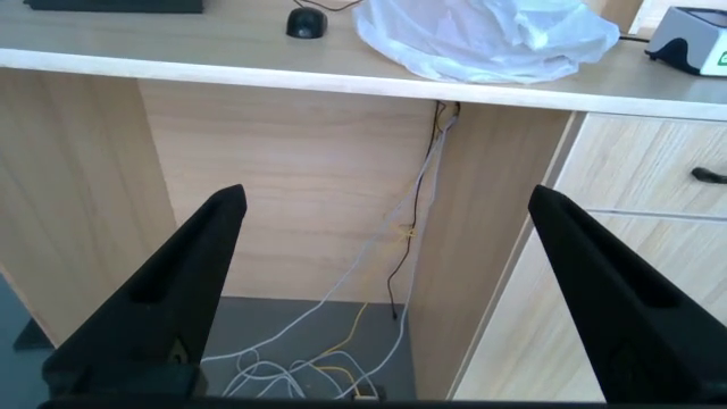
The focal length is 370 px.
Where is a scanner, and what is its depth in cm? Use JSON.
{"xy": [693, 24], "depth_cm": 47.0}
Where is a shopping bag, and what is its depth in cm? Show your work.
Position in the image: (489, 40)
Edge pixels: (364, 42), (617, 42)
Span in the image = 617 - 364 = 253 px
True span ≈ 23.8 cm
Depth = focal length * true span / span in the image = 370 * 23.8 / 253 = 34.8 cm
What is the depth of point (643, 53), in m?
0.565
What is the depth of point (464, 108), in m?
0.738
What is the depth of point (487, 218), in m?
0.605
